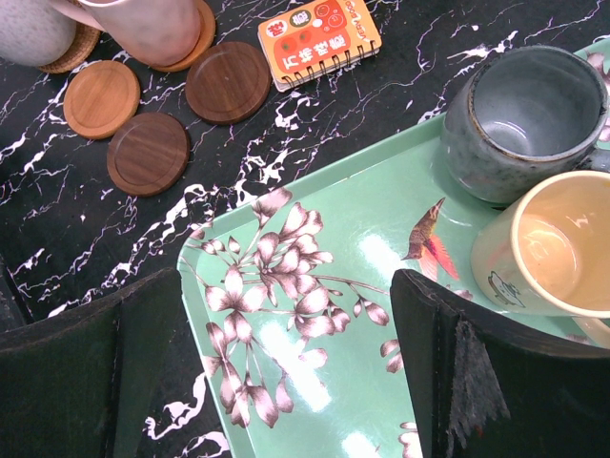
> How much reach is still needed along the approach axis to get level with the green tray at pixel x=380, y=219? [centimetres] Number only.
12.8
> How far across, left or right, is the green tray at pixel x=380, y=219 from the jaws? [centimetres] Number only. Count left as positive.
-7.4
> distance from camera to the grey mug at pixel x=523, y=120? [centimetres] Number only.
29.6
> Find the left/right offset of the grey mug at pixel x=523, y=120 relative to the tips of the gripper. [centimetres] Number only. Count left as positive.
-18.4
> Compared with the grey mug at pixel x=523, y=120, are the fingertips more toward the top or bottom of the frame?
bottom
